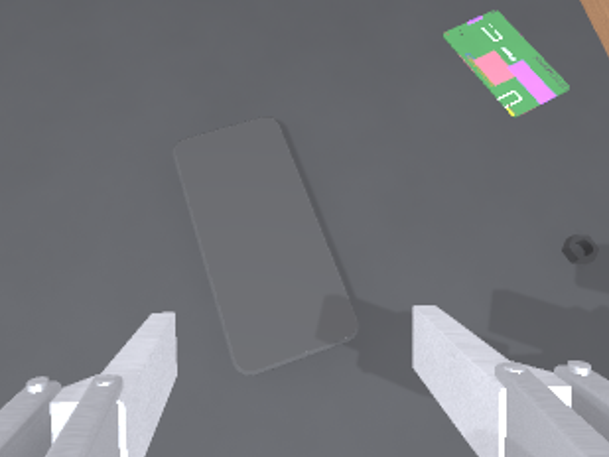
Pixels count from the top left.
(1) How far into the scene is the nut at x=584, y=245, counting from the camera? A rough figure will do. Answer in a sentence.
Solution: The scene depth at the nut at x=584, y=245 is 31 cm.
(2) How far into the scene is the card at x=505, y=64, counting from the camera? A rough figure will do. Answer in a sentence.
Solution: The scene depth at the card at x=505, y=64 is 36 cm.
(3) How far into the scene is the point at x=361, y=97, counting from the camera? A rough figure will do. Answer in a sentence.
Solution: The scene depth at the point at x=361, y=97 is 34 cm.
